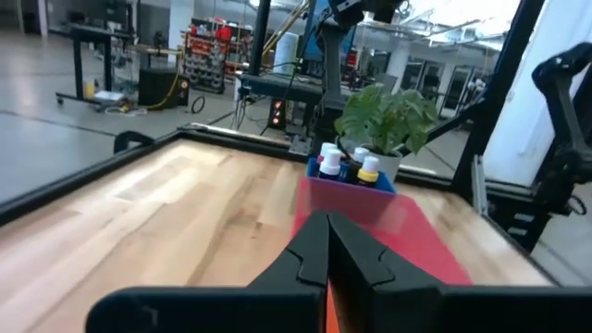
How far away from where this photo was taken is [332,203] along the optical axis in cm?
50.1

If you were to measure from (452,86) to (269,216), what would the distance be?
4.714 m

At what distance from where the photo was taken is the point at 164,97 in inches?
177.52

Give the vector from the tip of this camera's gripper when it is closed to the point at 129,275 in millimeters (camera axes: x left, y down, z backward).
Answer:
(186, 91, -201)

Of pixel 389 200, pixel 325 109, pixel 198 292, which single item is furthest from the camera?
pixel 325 109

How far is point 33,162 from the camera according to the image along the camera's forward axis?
2224 millimetres

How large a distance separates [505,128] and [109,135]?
448.4 cm

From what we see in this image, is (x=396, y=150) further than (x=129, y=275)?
Yes

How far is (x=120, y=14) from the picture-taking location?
144.80 inches

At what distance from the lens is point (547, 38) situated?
95.36 inches

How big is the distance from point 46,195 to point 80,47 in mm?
4333

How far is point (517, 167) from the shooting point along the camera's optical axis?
3.710 meters

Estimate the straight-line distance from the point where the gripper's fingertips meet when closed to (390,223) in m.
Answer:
0.425

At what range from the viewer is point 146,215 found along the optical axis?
0.420 metres

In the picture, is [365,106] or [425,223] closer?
[425,223]

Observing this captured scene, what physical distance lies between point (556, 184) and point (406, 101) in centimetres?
50.0

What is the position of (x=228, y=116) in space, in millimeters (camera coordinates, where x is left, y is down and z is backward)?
(1129, -853, -4804)

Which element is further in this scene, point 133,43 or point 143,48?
point 143,48

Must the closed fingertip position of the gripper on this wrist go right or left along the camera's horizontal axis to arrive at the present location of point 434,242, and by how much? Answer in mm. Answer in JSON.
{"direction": "right", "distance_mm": 163}

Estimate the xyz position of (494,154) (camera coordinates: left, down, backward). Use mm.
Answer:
(-2444, -192, -3710)

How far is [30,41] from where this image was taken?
4738mm

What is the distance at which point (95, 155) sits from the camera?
2.546 meters

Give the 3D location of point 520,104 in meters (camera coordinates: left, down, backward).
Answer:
(-2.559, -0.743, -3.423)

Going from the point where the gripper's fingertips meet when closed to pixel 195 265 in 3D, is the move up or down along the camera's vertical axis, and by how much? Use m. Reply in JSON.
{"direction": "down", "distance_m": 0.091}

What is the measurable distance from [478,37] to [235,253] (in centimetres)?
491.3

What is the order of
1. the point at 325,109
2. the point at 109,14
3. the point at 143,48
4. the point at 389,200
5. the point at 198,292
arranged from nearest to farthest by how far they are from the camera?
the point at 198,292, the point at 389,200, the point at 325,109, the point at 109,14, the point at 143,48

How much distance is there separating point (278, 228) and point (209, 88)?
200.96 inches
